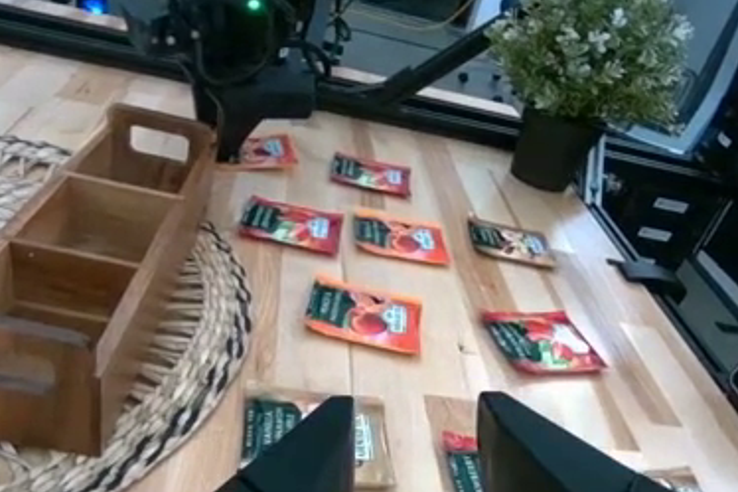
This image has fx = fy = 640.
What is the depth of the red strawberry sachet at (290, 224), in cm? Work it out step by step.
Real size ≈ 7.5 cm
Edge pixels: (243, 215), (340, 235)
Apparent size = √((340 - 243)² + (235 - 215)²) = 99 px
Depth = focal length · real size / apparent size = 640 · 7.5 / 99 = 48.5 cm
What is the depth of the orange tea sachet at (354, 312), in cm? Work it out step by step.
Real size ≈ 7.5 cm
Edge pixels: (308, 301), (419, 329)
Apparent size = √((419 - 308)² + (329 - 301)²) = 114 px
Depth = focal length · real size / apparent size = 640 · 7.5 / 114 = 42.1 cm
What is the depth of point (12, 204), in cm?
42.2
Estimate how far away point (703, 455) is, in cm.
39.4
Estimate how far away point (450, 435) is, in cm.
35.3
